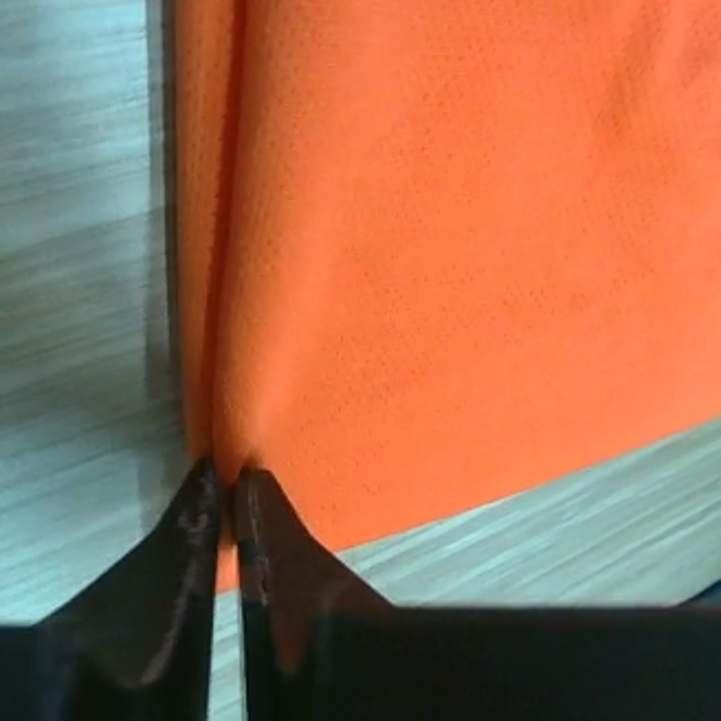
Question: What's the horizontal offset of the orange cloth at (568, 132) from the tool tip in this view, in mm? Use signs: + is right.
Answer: +59

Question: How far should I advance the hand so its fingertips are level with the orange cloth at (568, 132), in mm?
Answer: 45

